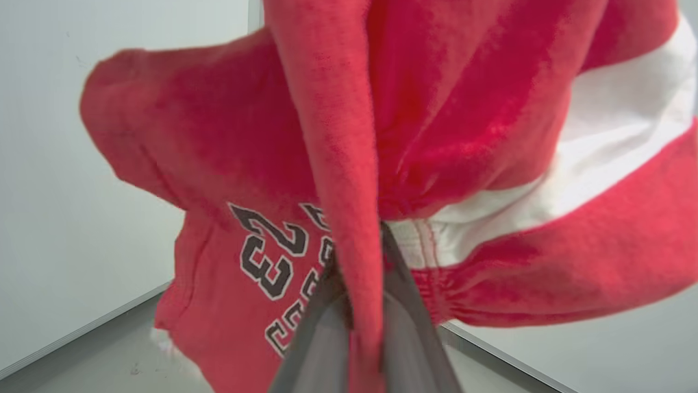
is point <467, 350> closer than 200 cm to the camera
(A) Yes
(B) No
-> A
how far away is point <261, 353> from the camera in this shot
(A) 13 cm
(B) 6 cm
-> A
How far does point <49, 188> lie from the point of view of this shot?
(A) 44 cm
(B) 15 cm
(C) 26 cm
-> A
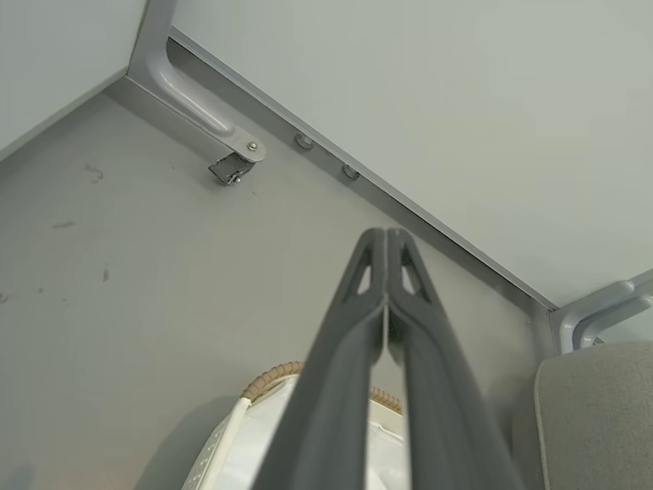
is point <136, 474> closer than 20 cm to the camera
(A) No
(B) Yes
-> A
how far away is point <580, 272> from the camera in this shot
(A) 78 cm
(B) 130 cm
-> A
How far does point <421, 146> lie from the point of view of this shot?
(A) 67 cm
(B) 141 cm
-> A
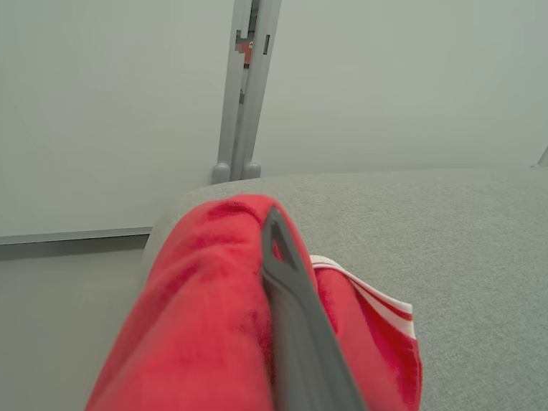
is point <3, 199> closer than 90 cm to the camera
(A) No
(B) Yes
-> B
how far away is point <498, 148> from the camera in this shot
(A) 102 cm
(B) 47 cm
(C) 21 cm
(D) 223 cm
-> A
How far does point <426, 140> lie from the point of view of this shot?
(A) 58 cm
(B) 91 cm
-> B
